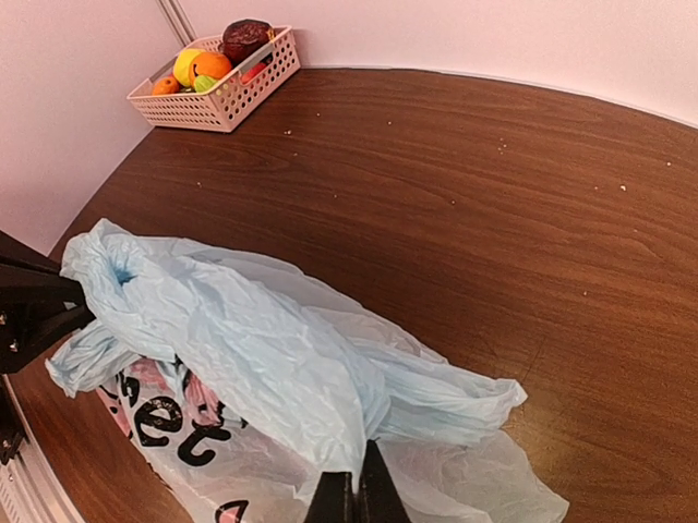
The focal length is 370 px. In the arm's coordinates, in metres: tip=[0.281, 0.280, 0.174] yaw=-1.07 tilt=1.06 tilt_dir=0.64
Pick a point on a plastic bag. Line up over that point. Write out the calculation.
Plastic bag: at (321, 373)
Going straight down, the gripper lands at: (360, 457)
Gap right in the image: about -0.003 m
Gap up in the image: about 0.019 m
Image right, in the arm's axes = (cos(yaw), sin(yaw)) = (cos(-1.07), sin(-1.07)) = (0.480, -0.877)
Image up, in the arm's axes = (-sin(yaw), cos(yaw)) = (0.877, 0.480)
Move = gap right * image right + gap up * image up = -0.003 * (0.480, -0.877) + 0.019 * (0.877, 0.480) = (0.015, 0.012) m
Goal = tip + move = (0.281, 0.280) + (0.015, 0.012) = (0.296, 0.292) m
Distance to move = sqrt(0.015^2 + 0.012^2) = 0.019 m
Lined up before moving (within 0.02 m)? 0.019 < 0.02, so yes
